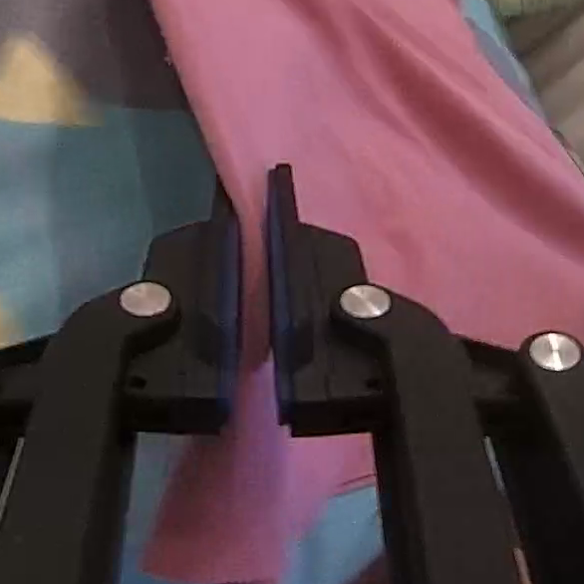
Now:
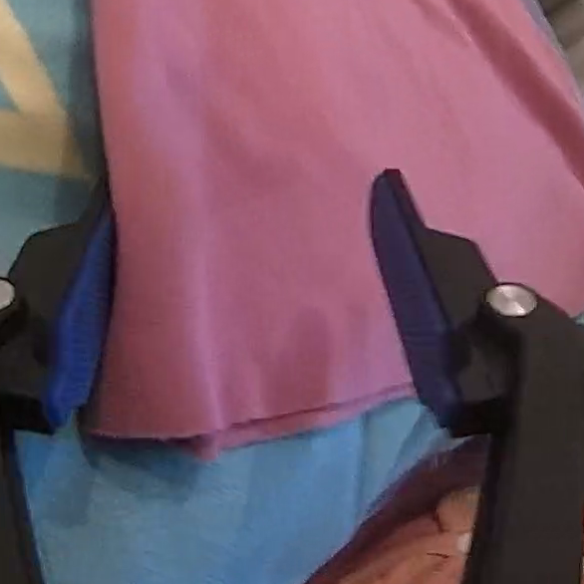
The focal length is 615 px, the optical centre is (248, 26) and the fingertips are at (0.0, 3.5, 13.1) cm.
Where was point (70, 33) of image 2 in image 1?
[2, 238]
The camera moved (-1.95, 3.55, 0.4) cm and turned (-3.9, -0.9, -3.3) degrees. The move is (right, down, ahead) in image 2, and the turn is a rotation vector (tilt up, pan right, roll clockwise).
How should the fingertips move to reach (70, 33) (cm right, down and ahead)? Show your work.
Same point in image 1: (2, 238)
Lens distortion: too large to triangulate
Estimated depth ≈ 12.9 cm
Right of the camera ≈ -3.9 cm
Down from the camera ≈ 0.2 cm
From the fingertips = (right, down, depth) - fingertips = (-3.9, 0.2, 12.9) - (0.0, 3.5, 13.1) = (-3.9, -3.3, -0.2) cm
Would closing now pinch that exact spot? no
